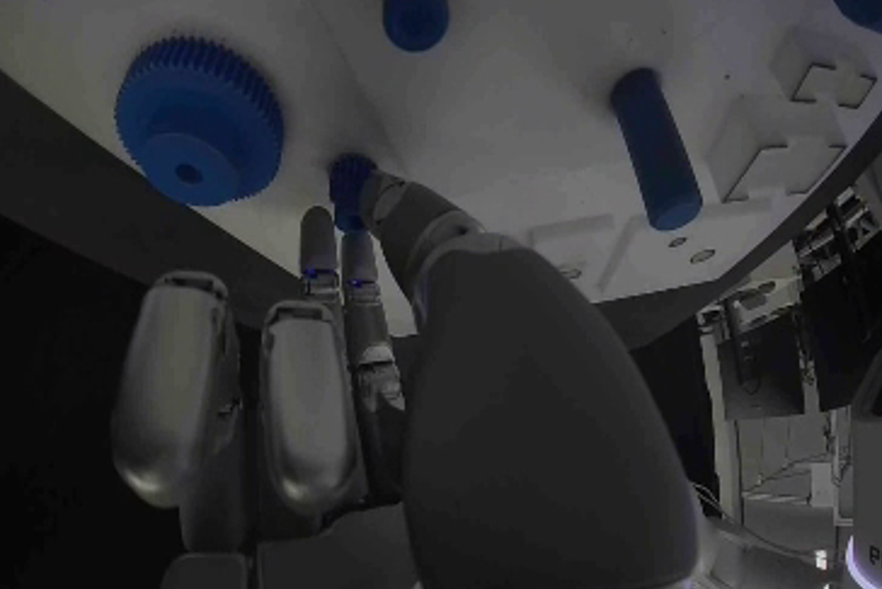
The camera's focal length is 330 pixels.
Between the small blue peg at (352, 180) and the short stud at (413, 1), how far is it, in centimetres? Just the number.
7.8
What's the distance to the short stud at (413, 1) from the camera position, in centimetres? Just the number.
5.0
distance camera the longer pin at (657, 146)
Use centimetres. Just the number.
7.2
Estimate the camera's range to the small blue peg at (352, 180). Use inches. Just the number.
4.9
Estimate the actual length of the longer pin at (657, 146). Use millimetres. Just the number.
40
